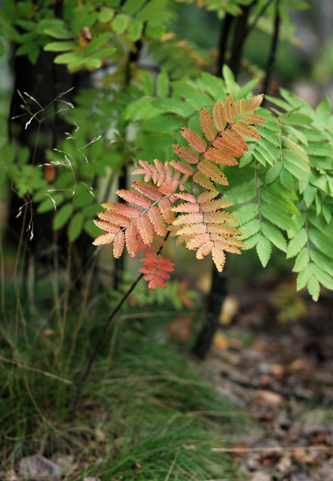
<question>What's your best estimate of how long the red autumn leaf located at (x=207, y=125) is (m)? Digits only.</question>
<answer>0.03</answer>
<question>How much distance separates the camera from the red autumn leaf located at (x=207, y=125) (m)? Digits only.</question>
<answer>0.40</answer>
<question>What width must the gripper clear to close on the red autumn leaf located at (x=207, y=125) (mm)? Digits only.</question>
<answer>11</answer>
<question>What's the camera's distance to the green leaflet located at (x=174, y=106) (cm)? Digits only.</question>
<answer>47</answer>
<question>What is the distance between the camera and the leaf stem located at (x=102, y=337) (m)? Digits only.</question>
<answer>0.51</answer>
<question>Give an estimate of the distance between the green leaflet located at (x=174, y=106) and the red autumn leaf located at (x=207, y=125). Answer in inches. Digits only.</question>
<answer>3</answer>
